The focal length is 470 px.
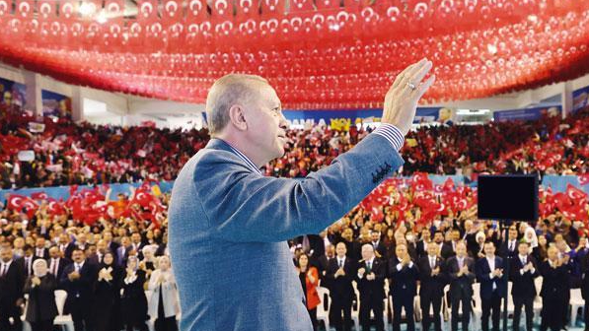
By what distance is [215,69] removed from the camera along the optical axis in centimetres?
1335

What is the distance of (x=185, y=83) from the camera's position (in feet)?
54.0

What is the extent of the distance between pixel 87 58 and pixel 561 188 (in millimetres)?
13745

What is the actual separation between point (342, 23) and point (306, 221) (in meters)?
8.17

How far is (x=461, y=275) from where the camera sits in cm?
671

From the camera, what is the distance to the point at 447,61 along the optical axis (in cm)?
1300

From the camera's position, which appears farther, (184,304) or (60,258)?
(60,258)

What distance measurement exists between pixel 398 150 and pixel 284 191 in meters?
0.28

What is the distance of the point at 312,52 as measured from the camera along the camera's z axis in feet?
39.2

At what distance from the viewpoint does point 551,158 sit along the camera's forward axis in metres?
16.5

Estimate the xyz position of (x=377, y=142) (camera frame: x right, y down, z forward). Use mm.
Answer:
(187, -52, 1066)

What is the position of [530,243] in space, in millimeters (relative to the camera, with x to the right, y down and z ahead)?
(3935, 1310, 7930)

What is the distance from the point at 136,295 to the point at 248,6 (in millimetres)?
5077

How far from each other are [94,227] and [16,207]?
79.6 inches

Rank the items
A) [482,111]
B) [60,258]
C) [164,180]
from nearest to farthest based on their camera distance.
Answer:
[60,258] < [164,180] < [482,111]

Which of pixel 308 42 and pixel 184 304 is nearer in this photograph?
pixel 184 304

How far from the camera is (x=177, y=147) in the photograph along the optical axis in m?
23.7

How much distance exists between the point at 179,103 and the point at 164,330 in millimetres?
23677

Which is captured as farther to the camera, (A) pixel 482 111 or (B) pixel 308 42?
(A) pixel 482 111

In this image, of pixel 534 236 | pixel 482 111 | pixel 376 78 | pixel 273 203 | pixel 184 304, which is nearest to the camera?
pixel 273 203

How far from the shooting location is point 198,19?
28.5 ft

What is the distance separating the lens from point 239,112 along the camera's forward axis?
4.03 ft

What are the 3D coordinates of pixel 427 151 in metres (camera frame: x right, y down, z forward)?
(6.24, -0.67, 22.20)
